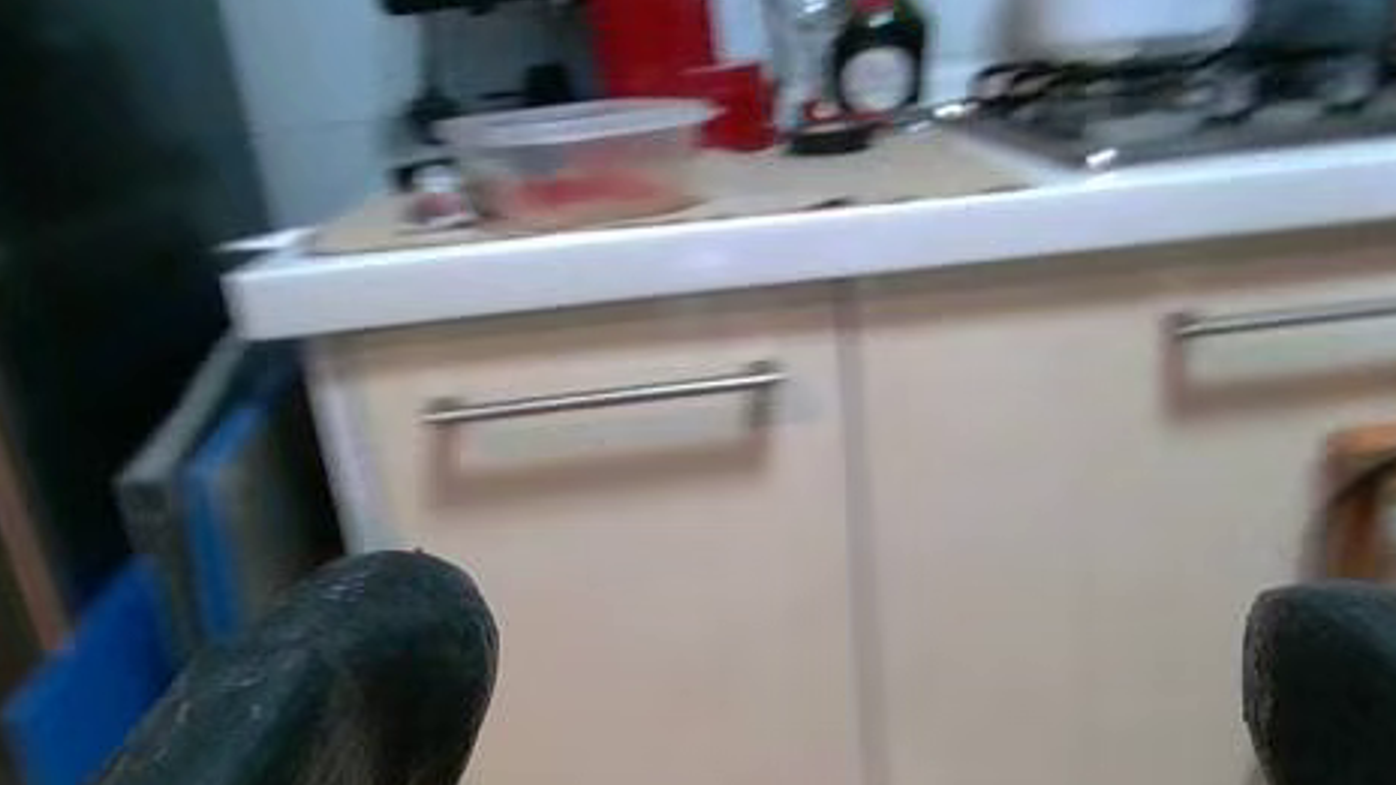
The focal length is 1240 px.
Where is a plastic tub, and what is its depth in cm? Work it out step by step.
Position in the image: (600, 160)
Endpoints: (466, 177), (694, 151)
Size in the image = sqrt((694 - 466)^2 + (177 - 151)^2) = 229 px
Actual size ≈ 13.4 cm
Distance = focal length * actual size / size in the image = 1240 * 13.4 / 229 = 72.6 cm
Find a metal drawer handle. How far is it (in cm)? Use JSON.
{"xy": [759, 377], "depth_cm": 72.0}
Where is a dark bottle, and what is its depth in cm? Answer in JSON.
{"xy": [880, 52], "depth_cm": 107.2}
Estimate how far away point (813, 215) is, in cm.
69.2
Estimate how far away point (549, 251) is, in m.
0.689
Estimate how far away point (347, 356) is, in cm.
71.2
